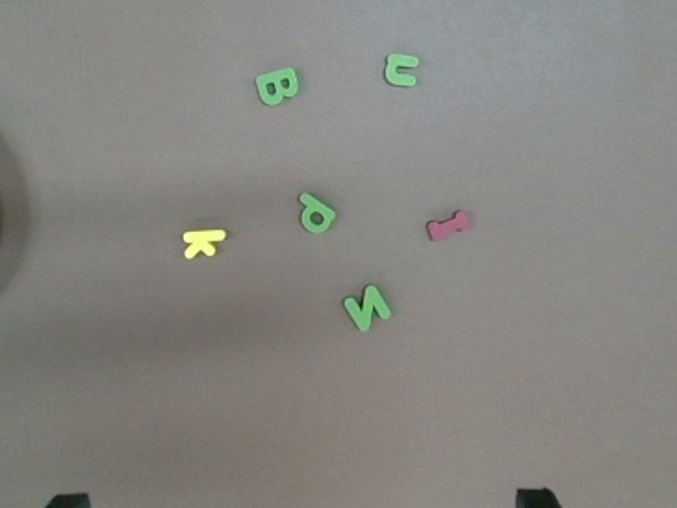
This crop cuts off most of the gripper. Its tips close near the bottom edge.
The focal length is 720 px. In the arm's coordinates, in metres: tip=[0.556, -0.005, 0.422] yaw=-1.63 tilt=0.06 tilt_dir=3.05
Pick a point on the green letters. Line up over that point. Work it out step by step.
Green letters: at (316, 214)
Spot straight below the gripper: (335, 221)
Error right in the image ≈ -0.014 m
Error up in the image ≈ 0.006 m
Image right, in the arm's axes = (cos(yaw), sin(yaw)) = (cos(-1.63), sin(-1.63)) = (-0.059, -0.998)
Image up, in the arm's axes = (-sin(yaw), cos(yaw)) = (0.998, -0.059)
Move = error right × image right + error up × image up = -0.014 × (-0.059, -0.998) + 0.006 × (0.998, -0.059) = (0.007, 0.014) m
Target = tip + move = (0.556, -0.005) + (0.007, 0.014) = (0.563, 0.009) m
Distance to move = √(0.007² + 0.014²) = 0.016 m
Lined up already (within 0.02 m)? 0.016 < 0.02, so yes
